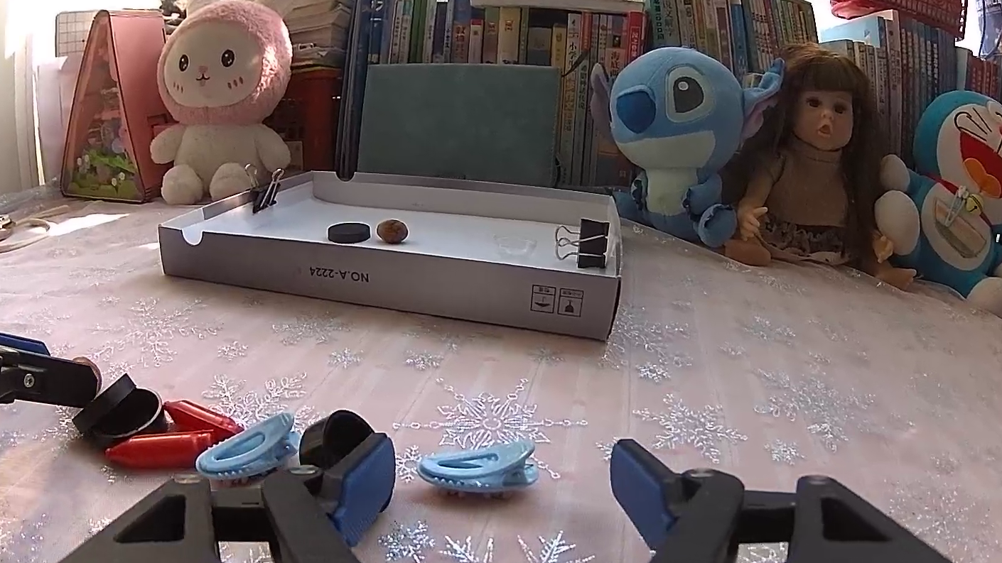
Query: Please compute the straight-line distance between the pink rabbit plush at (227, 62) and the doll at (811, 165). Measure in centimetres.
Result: 60.5
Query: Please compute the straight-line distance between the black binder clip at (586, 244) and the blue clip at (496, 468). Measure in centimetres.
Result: 24.0
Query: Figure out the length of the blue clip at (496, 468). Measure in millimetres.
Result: 34
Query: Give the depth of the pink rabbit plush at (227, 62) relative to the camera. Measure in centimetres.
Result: 45.5
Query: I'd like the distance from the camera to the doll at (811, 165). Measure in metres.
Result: 0.445
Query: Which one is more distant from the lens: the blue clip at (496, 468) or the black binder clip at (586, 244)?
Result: black binder clip
